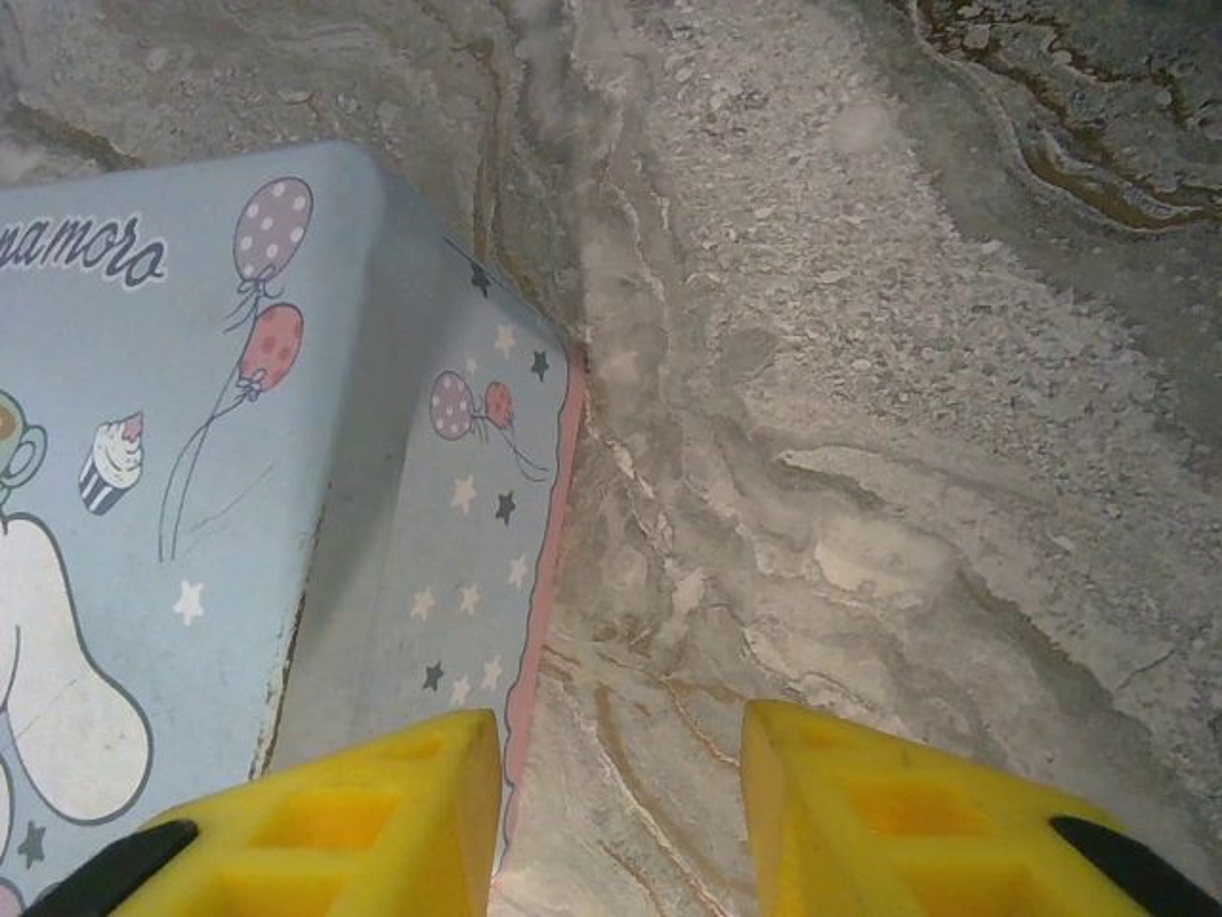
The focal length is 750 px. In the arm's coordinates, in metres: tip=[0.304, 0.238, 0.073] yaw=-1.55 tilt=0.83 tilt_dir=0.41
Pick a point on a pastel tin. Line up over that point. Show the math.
Pastel tin: at (210, 440)
Spot straight below the gripper: (734, 723)
Offset right in the image ~ -0.054 m
Offset up in the image ~ 0.042 m
Image right, in the arm's axes = (cos(yaw), sin(yaw)) = (cos(-1.55), sin(-1.55)) = (0.021, -1.000)
Image up, in the arm's axes = (-sin(yaw), cos(yaw)) = (1.000, 0.021)
Move = offset right * image right + offset up * image up = -0.054 * (0.021, -1.000) + 0.042 * (1.000, 0.021) = (0.041, 0.055) m
New position = tip + move = (0.304, 0.238) + (0.041, 0.055) = (0.345, 0.293) m
Length of the move = sqrt(0.041**2 + 0.055**2) = 0.069 m
Lined up to begin with (within 0.02 m)? 0.069 >= 0.02, so no
